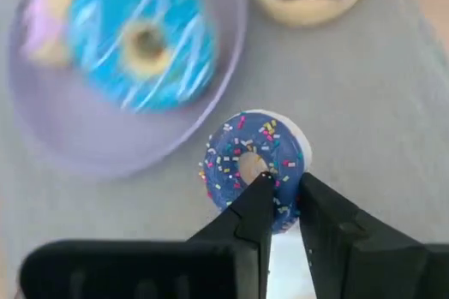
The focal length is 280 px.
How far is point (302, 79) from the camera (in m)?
0.182
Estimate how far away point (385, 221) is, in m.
0.160
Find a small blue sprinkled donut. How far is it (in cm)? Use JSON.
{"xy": [242, 162], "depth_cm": 10.8}
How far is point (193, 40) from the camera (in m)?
0.157
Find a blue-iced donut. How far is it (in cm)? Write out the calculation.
Location: (145, 46)
Edges: (73, 50), (216, 50)
Apparent size = 216 − 73 = 143 px
Physical size ≈ 7.8 cm
Depth = focal length × physical size / apparent size = 280 × 7.8 / 143 = 15.3 cm
